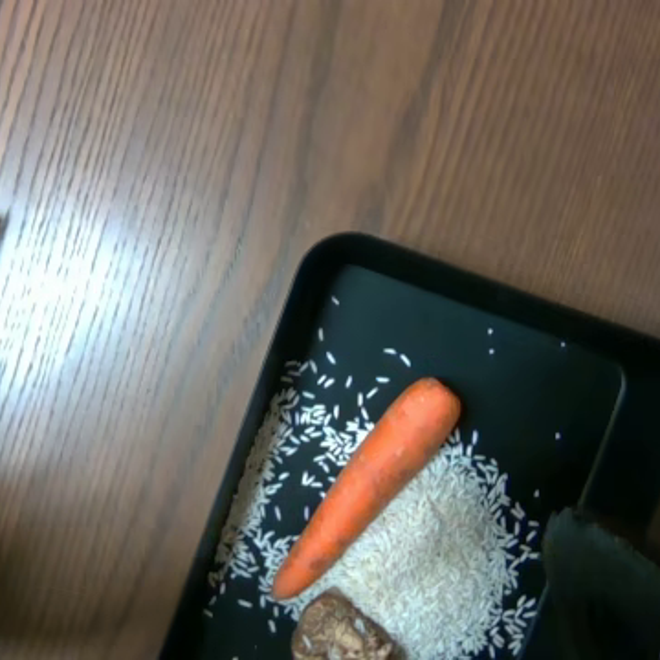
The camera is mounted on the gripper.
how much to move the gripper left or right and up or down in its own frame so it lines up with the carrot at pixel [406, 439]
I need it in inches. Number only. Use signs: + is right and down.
+2.6, +3.7
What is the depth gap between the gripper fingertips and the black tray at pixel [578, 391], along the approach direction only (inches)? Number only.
7.3
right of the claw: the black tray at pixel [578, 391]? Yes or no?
Yes.
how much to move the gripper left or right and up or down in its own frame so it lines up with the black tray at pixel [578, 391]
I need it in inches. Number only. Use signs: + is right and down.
+6.2, +3.4
